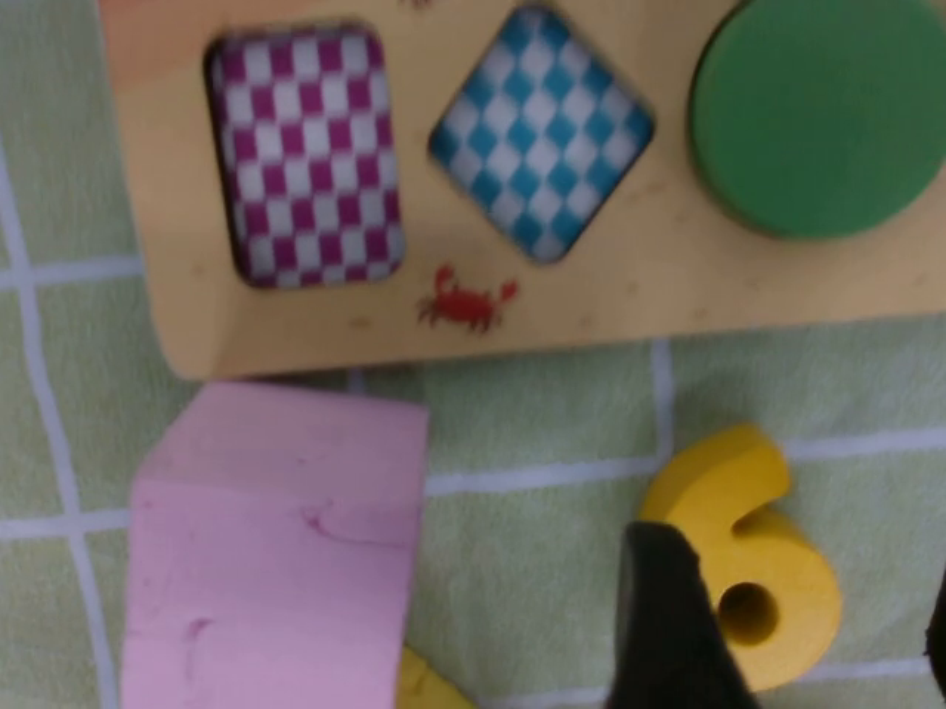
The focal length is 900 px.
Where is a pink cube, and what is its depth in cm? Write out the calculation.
Location: (266, 562)
Endpoints: (128, 543), (415, 559)
Apparent size = sqrt((415 - 128)**2 + (559 - 543)**2) = 287 px
Physical size ~ 3.3 cm
Distance = focal length * physical size / apparent size = 900 * 3.3 / 287 = 10.3 cm
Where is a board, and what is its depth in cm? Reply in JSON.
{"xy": [621, 297], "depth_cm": 12.9}
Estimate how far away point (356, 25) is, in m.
0.124
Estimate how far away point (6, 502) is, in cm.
14.3
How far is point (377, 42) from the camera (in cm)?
12.4
